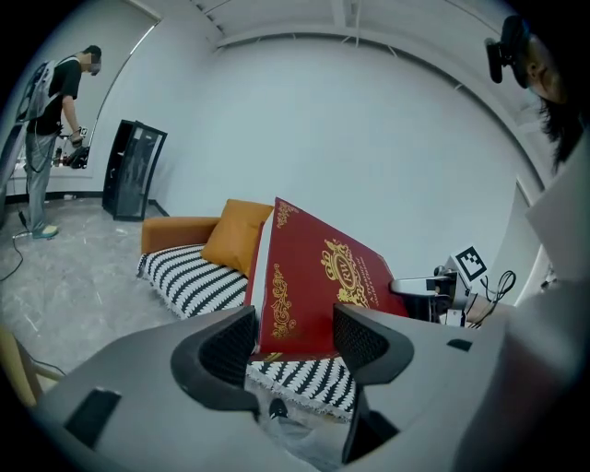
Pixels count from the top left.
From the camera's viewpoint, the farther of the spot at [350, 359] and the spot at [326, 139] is the spot at [326, 139].
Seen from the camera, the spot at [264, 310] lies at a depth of 8.1 cm.
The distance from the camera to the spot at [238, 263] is 74.8 cm.
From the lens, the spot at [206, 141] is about 114.0 cm away.
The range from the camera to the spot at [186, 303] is 48.1 cm.
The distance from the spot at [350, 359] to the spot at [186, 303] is 68.8 cm.
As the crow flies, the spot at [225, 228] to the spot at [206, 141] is 111.1 cm.
